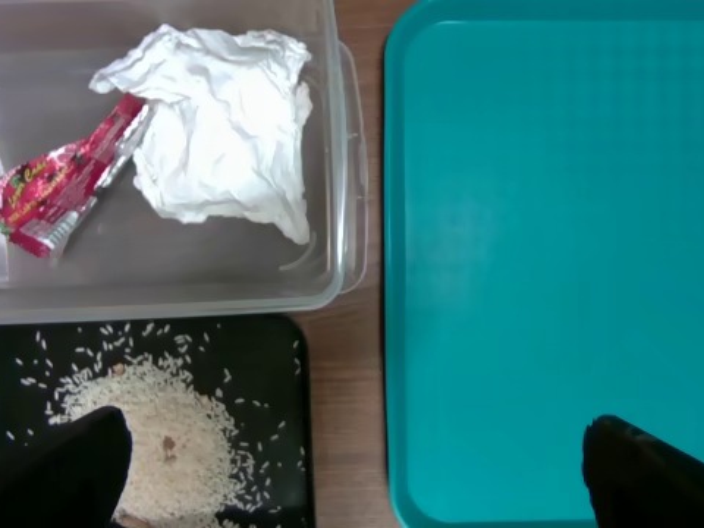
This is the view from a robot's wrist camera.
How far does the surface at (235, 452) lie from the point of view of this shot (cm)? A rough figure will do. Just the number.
36
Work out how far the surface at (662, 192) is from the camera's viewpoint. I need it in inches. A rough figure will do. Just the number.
14
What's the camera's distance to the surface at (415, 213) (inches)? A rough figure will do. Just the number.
14
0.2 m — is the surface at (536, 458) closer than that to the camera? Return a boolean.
False
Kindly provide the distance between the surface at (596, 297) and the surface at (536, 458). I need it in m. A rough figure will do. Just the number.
0.13
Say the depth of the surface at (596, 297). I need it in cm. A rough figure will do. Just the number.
36
